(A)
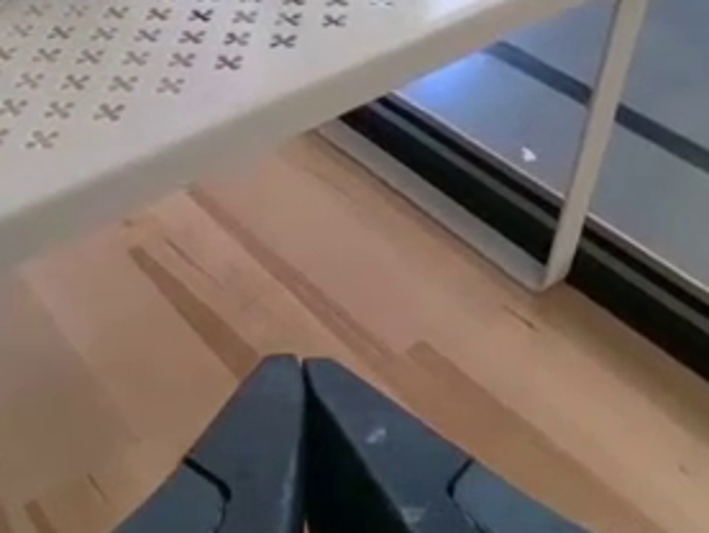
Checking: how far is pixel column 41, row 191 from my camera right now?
approximately 15.8 cm
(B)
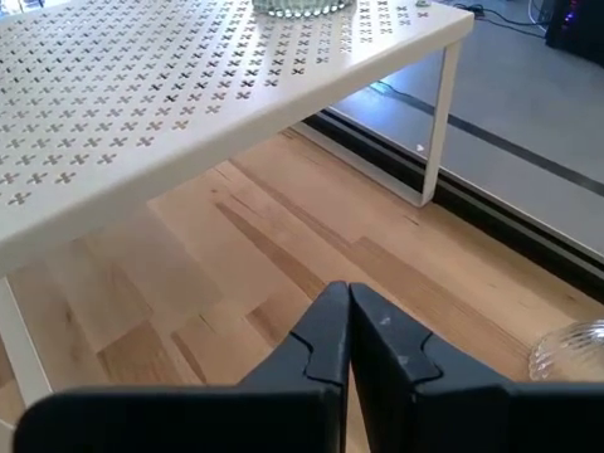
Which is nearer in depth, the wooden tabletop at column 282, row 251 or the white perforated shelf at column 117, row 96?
the white perforated shelf
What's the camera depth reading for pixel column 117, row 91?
approximately 20.0 cm
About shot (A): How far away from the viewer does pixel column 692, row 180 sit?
approximately 177.2 cm
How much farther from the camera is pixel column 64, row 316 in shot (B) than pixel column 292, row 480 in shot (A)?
22.5 cm
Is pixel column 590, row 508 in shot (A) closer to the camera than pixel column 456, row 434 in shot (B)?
no
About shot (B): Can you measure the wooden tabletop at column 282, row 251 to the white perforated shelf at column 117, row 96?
approximately 16.7 cm
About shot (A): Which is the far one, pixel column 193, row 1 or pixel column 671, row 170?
pixel column 671, row 170
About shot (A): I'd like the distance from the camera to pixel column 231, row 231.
approximately 37.8 cm
